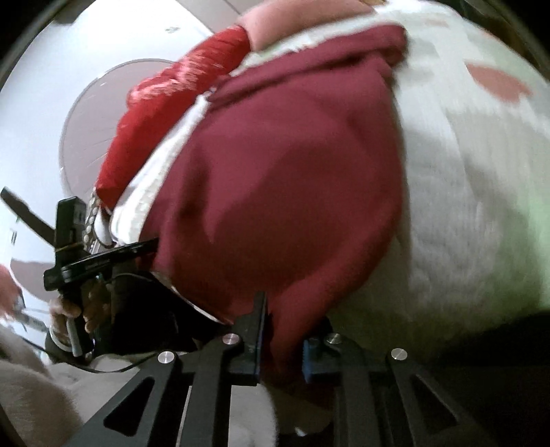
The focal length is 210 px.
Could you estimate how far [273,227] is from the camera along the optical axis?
0.452 feet

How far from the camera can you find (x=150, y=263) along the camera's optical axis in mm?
250

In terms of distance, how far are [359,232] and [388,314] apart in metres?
0.054

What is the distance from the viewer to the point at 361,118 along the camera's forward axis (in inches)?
5.23

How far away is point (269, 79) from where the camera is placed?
0.253 m

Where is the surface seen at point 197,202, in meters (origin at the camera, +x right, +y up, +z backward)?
(-0.078, 0.042, -0.198)

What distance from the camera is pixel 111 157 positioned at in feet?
1.477

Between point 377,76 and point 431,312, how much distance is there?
20.0 centimetres

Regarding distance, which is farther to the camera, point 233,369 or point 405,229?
point 405,229

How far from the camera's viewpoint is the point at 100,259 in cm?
17.5

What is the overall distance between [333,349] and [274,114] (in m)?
0.229

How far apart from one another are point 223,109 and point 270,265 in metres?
0.327

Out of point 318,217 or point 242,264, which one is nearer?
point 318,217

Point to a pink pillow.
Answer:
[292, 24]

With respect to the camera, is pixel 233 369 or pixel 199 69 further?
pixel 199 69

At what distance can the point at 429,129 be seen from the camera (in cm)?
10.5

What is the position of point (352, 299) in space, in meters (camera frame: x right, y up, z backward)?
(0.048, -0.035, -0.124)

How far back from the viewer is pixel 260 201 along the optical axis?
0.154 meters

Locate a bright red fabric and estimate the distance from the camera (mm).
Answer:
[165, 113], 479 mm
